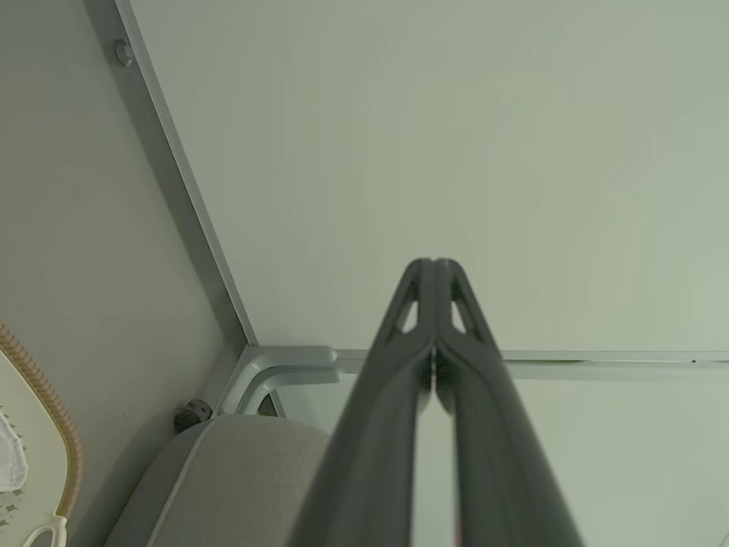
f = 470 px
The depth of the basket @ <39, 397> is 41.9 cm.
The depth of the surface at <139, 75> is 72.2 cm.
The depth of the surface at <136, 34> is 61.8 cm.
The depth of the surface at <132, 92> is 71.3 cm.
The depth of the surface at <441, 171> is 65.6 cm.
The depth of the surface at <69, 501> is 45.4 cm.
